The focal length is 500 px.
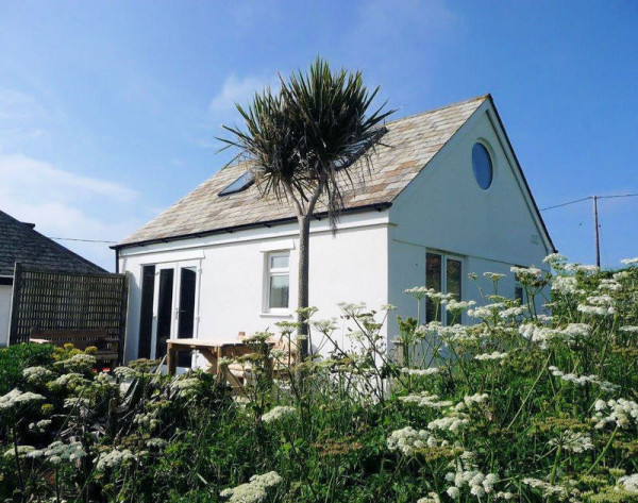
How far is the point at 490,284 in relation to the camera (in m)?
11.8

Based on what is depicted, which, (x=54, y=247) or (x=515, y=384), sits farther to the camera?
(x=54, y=247)

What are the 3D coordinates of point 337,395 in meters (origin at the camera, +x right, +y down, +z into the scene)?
(0.17, 1.35, 4.70)

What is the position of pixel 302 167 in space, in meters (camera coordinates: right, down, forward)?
(-0.27, -1.35, 8.06)

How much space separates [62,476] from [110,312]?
456 inches

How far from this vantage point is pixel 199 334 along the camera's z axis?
1225cm

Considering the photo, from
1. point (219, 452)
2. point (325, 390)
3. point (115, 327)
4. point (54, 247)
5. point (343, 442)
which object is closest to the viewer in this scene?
point (343, 442)

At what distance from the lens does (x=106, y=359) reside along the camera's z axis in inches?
512

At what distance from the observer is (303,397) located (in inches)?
147

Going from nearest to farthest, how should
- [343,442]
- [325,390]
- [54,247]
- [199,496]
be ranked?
[343,442] < [199,496] < [325,390] < [54,247]

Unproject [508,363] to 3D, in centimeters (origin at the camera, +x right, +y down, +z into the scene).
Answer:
(143, 84, 378)

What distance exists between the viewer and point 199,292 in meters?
12.4

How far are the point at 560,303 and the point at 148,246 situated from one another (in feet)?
36.9

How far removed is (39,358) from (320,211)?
530cm

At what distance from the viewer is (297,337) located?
14.9ft

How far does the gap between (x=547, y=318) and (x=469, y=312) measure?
930mm

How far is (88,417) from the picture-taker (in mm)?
3902

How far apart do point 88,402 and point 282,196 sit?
7.67 meters

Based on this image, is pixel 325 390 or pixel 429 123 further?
pixel 429 123

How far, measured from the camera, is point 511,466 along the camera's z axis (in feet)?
9.64

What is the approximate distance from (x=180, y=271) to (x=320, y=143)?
22.0 ft

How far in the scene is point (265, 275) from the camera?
10.9m

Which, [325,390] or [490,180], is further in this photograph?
[490,180]
